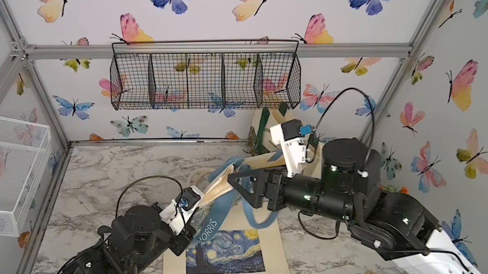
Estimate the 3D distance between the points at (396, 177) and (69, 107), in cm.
118.4
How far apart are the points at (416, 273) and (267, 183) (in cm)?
22.9
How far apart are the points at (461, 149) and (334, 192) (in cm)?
59.7
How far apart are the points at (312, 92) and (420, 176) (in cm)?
43.3
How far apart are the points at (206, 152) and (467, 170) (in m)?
0.777
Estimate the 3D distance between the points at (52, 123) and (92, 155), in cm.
18.3
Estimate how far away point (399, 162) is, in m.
1.063
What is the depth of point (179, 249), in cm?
60.2
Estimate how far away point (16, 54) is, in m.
0.924
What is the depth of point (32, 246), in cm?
101.2
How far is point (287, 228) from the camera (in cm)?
99.9
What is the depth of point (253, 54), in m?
0.945
